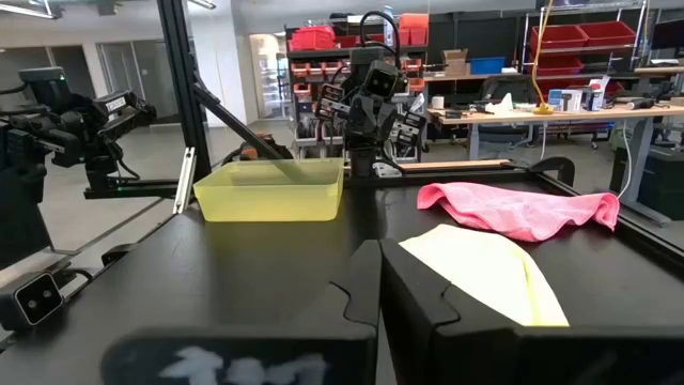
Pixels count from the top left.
Does pointing the jaws straight at the yellow towel at column 476, row 258 require an upward or a downward shift in the gripper camera image?
=> In the camera picture, the jaws need to travel toward the yellow towel at column 476, row 258 by going down.
If the end effector travels 20in straight along where it's pointed, does it stop short of the yellow towel at column 476, row 258? (Y/N)
=> N
Estimate how far the yellow towel at column 476, row 258 sits to the left or right of the gripper tips.
=> Seen from the wrist camera, the yellow towel at column 476, row 258 is offset from the fingertips by 5.7in right.
